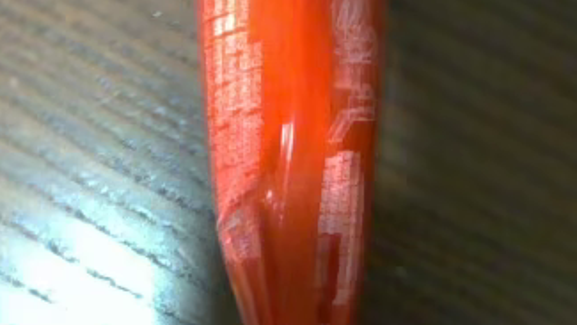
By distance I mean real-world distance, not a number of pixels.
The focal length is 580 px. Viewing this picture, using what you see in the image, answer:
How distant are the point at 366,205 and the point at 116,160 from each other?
0.139 ft

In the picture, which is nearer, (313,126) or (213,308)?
(313,126)

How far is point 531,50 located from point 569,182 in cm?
2.2

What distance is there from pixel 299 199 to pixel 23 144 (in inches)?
1.96

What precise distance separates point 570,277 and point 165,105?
73 mm

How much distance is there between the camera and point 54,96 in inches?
3.76

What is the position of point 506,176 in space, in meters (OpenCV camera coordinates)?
(0.036, 0.002, 0.095)

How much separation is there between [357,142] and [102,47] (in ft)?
0.151

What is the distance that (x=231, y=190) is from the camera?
7.8 centimetres

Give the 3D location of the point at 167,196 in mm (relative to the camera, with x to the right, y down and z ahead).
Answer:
(-20, 6, 96)

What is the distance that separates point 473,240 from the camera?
9.5cm

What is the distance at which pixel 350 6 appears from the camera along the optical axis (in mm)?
76

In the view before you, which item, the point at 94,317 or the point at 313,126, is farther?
the point at 94,317

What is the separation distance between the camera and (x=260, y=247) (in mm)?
77

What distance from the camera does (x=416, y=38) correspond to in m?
0.094

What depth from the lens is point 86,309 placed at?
97mm

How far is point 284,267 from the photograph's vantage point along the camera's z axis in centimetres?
7.7

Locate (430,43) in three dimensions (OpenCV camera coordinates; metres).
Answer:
(0.023, -0.019, 0.094)

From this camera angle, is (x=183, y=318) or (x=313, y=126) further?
(x=183, y=318)

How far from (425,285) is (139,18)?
6.4cm

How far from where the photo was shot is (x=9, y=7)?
0.095 metres
